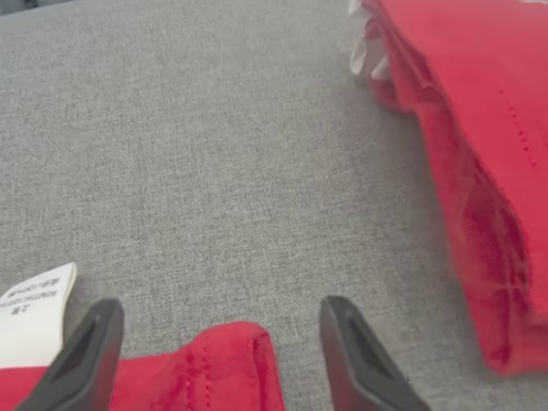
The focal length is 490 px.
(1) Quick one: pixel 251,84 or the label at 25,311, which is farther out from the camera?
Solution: Pixel 251,84
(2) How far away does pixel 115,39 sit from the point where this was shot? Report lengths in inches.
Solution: 9.0 in
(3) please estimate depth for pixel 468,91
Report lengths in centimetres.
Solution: 11.7 cm
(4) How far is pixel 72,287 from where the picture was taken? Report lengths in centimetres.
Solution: 13.4 cm
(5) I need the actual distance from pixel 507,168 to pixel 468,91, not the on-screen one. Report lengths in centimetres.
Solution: 2.3 cm
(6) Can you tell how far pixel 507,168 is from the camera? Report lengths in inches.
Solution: 4.1 in
